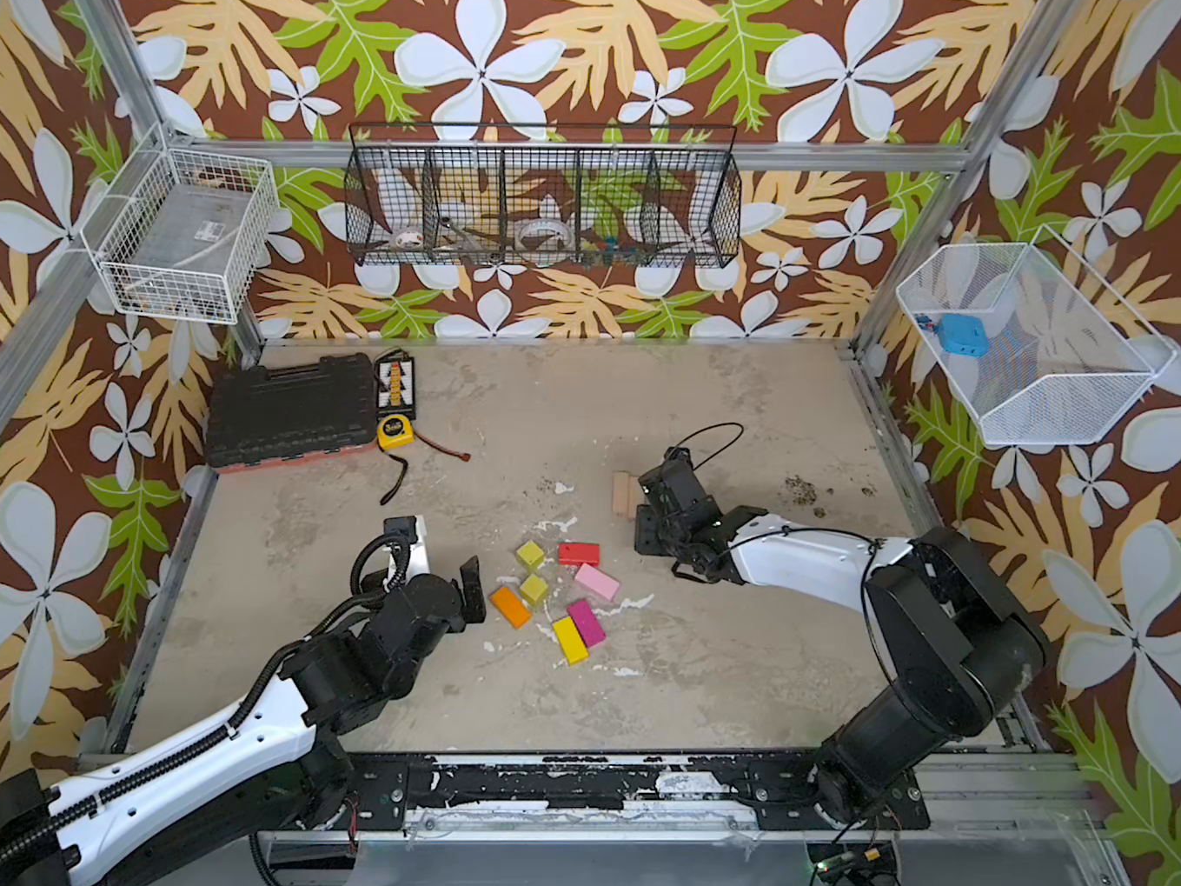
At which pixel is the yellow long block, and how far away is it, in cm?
(571, 641), 86.7 cm
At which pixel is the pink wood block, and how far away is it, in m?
(588, 576), 0.921 m
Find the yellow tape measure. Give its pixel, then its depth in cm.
(395, 430), 106.7 cm
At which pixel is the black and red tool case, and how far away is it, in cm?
(258, 413), 107.1 cm
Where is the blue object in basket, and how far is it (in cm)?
(959, 332), 87.6 cm
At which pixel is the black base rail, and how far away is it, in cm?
(684, 789), 76.7 cm
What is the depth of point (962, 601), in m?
0.515
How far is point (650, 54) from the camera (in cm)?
84.6
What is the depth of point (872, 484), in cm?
103.5
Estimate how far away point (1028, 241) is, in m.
0.847
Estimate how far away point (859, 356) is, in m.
1.262
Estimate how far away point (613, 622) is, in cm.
89.1
